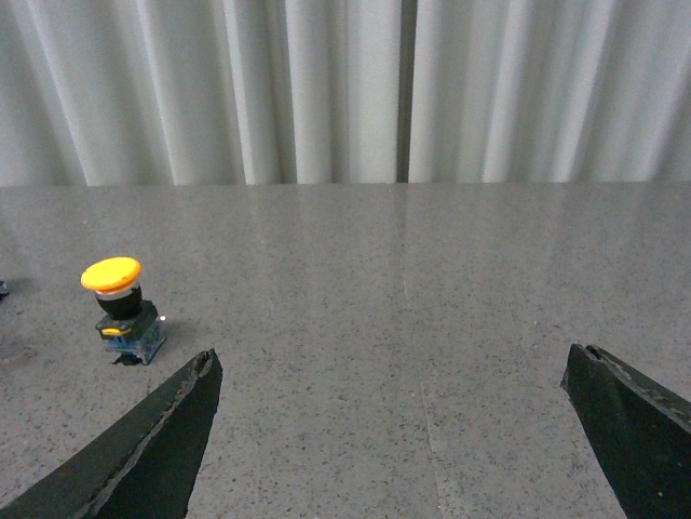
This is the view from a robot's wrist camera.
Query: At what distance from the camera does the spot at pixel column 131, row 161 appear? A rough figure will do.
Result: Somewhere near 72 cm.
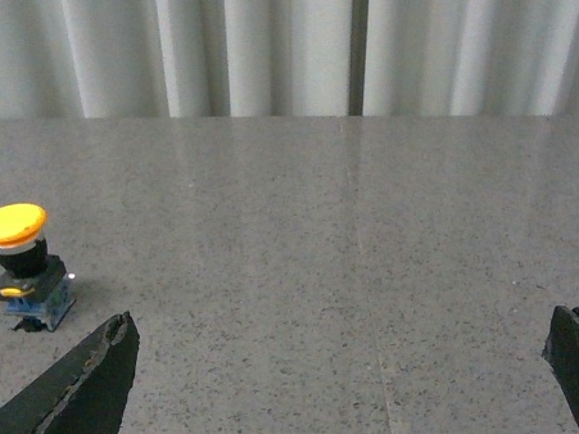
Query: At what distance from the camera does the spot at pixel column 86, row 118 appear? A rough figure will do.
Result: Somewhere near 68 cm.
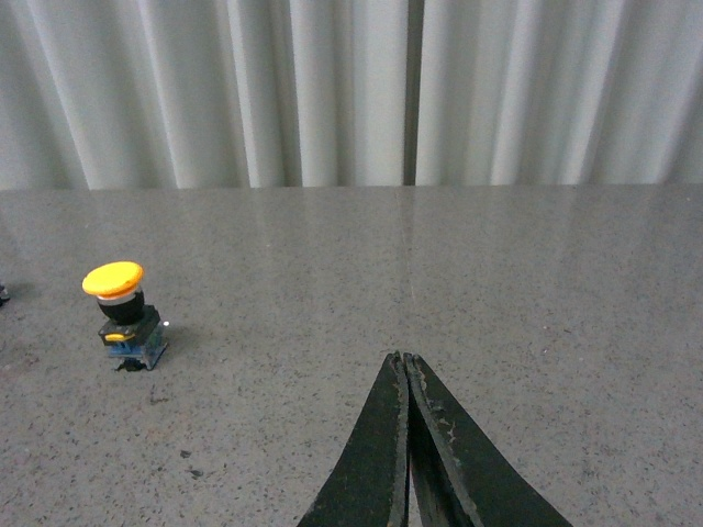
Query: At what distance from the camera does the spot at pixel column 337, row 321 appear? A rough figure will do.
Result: Somewhere near 39 cm.
